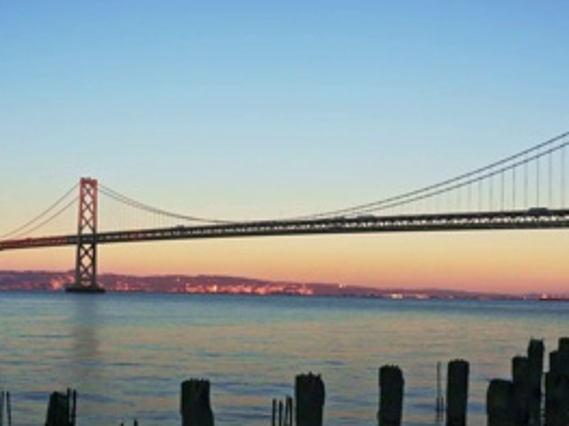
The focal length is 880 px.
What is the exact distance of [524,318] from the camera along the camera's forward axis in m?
71.2

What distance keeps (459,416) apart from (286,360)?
13.3 meters

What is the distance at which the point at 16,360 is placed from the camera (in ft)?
74.8

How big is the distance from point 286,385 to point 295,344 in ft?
45.0

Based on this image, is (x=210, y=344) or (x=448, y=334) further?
(x=448, y=334)

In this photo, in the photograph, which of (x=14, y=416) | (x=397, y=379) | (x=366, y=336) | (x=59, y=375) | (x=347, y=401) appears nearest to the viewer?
(x=397, y=379)

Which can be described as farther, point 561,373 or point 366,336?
point 366,336

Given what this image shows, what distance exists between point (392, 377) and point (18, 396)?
8.24 m

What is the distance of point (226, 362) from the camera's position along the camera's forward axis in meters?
23.0

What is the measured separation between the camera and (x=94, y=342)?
99.5 ft

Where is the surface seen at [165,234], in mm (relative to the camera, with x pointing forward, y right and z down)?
(79759, -10769, 2031)

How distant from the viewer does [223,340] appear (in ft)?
108

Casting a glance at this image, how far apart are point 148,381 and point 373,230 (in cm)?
5549

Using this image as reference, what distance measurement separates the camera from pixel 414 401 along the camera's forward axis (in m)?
15.3

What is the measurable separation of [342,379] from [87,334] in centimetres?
1873

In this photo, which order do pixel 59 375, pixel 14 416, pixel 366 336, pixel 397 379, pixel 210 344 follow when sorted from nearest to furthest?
pixel 397 379
pixel 14 416
pixel 59 375
pixel 210 344
pixel 366 336

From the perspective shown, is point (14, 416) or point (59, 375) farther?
point (59, 375)

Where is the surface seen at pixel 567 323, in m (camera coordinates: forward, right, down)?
(60.25, 19.45, 7.62)

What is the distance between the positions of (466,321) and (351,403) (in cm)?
4813

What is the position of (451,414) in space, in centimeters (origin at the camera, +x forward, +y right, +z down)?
(1105, 212, 256)

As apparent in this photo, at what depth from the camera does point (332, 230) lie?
244 ft

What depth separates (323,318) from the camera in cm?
6042

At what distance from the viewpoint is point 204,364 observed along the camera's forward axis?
22150 millimetres
